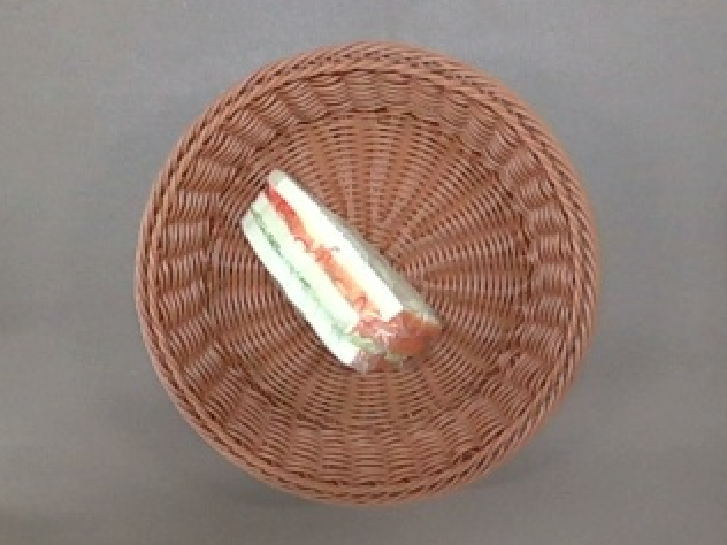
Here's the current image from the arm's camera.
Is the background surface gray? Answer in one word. Yes
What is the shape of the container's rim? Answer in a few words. Round, like a circle
I want to know how far the sandwich at (x=334, y=272) is from the camera. Report lengths in cm. Roughly is fine. 52 centimetres
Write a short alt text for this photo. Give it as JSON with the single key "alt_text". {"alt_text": "A wrapped sandwich lying in a brown wicker basket, seen from above."}
